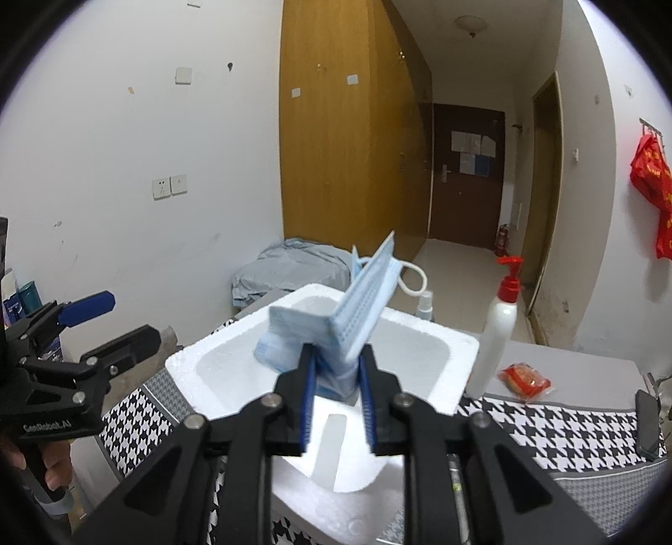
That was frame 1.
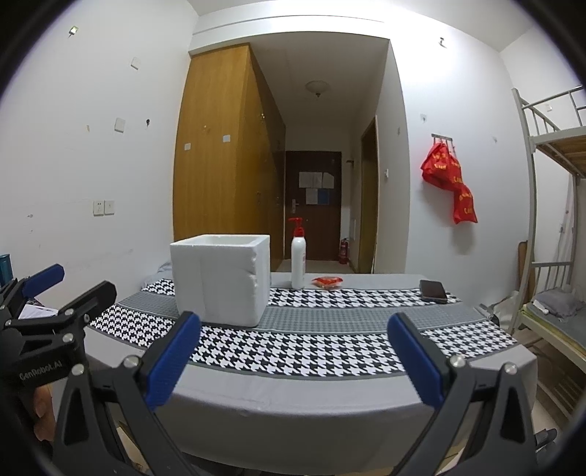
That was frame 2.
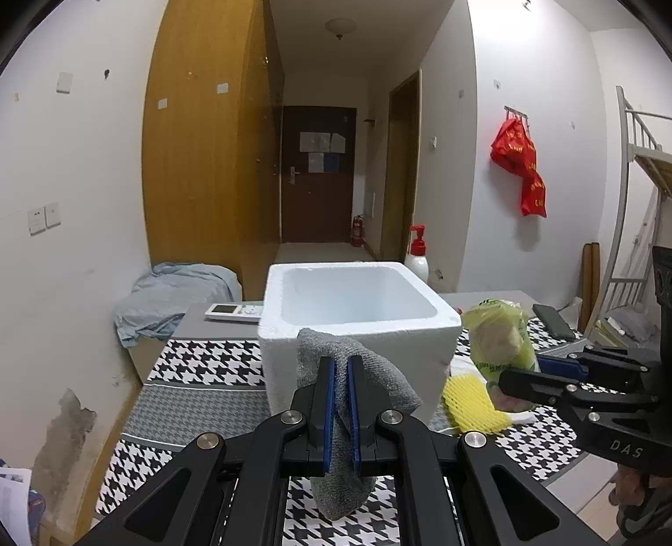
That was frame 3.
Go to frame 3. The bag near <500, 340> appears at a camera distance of thirteen centimetres.
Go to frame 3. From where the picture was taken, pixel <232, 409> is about thirty centimetres away.
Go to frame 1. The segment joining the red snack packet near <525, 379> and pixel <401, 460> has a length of thirty-two centimetres.
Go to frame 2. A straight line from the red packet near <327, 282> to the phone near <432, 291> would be thirty-one centimetres long.
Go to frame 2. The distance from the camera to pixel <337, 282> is sixty-three centimetres.
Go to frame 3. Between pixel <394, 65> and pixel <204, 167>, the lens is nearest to pixel <204, 167>.
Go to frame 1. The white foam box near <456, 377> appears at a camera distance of fifteen centimetres.
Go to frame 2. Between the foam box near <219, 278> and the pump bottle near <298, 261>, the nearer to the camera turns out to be the foam box.
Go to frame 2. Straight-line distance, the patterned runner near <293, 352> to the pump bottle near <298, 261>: thirty centimetres.
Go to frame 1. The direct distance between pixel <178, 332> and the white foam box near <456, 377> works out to one hundred twenty-three centimetres.
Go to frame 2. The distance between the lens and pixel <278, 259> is three hundred sixty-eight centimetres.
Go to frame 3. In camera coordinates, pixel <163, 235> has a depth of one hundred thirty-one centimetres.
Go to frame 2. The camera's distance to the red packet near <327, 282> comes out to sixty-three centimetres.
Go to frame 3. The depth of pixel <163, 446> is twenty-two centimetres.
